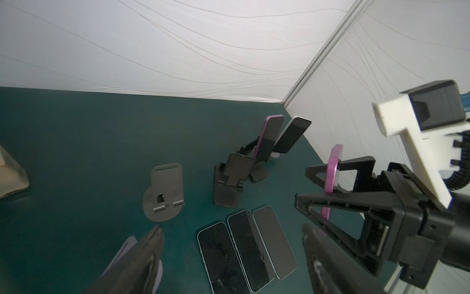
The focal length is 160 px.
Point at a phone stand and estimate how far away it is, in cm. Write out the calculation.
Position in the image: (232, 172)
Edge pixels: (218, 205), (239, 153)
Span in the image = sqrt((239 - 218)^2 + (205 - 153)^2) = 56 px
Actual span: about 14.0 cm
Distance = focal length * actual span / span in the image = 160 * 14.0 / 56 = 40.0 cm
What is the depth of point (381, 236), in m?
0.128
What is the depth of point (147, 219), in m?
0.342
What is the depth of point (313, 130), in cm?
80.3
